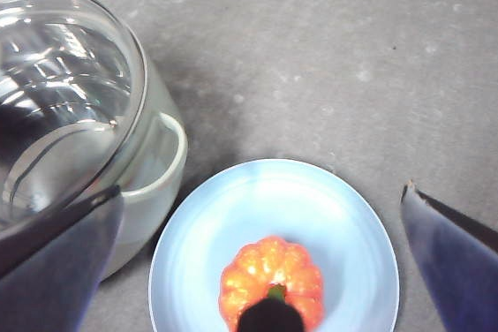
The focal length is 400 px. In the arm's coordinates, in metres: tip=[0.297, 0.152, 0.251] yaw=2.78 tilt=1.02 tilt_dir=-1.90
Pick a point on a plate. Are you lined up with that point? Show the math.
Plate: at (328, 217)
Going straight down, the gripper lands at: (271, 307)
Error right in the picture ~ 0.049 m
Error up in the picture ~ 0.087 m
Picture right, in the arm's axes = (cos(yaw), sin(yaw)) = (cos(2.78), sin(2.78)) = (-0.935, 0.354)
Picture up, in the arm's axes = (-sin(yaw), cos(yaw)) = (-0.354, -0.935)
Move = error right * picture right + error up * picture up = 0.049 * (-0.935, 0.354) + 0.087 * (-0.354, -0.935) = (-0.077, -0.064) m
Target = tip + move = (0.297, 0.152) + (-0.077, -0.064) = (0.220, 0.088) m
Distance to move = sqrt((-0.077)**2 + (-0.064)**2) = 0.100 m
Lined up (within 0.02 m)? 0.100 >= 0.02, so no
